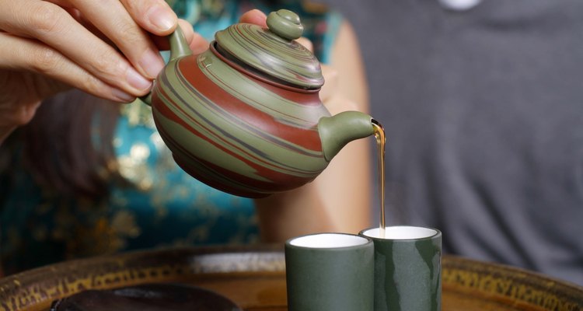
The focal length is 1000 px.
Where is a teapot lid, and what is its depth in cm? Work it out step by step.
Position in the image: (274, 49)
Edges: (227, 28), (321, 71)
Size in the image = sqrt((321 - 227)^2 + (71 - 28)^2) = 103 px
Physical size ≈ 5.3 cm
Distance from the camera = focal length * physical size / size in the image = 1000 * 5.3 / 103 = 51.5 cm
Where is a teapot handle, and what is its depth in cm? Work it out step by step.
Position in the image: (175, 54)
Edges: (146, 103), (183, 33)
Size in the image = sqrt((183 - 146)^2 + (103 - 33)^2) = 79 px
Physical size ≈ 4.4 cm
Distance from the camera = focal length * physical size / size in the image = 1000 * 4.4 / 79 = 55.7 cm
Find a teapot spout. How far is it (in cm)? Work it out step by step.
Position in the image: (343, 131)
Edges: (322, 141), (371, 117)
Size in the image = sqrt((371 - 322)^2 + (141 - 117)^2) = 55 px
Physical size ≈ 2.8 cm
Distance from the camera = focal length * physical size / size in the image = 1000 * 2.8 / 55 = 50.9 cm
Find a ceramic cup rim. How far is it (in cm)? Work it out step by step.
Position in the image: (327, 243)
Edges: (285, 242), (371, 240)
Size in the image = sqrt((371 - 285)^2 + (242 - 240)^2) = 86 px
Physical size ≈ 4.5 cm
Distance from the camera = focal length * physical size / size in the image = 1000 * 4.5 / 86 = 52.3 cm
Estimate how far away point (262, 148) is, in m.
0.50
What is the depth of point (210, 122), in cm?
50.2
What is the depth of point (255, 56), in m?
0.51
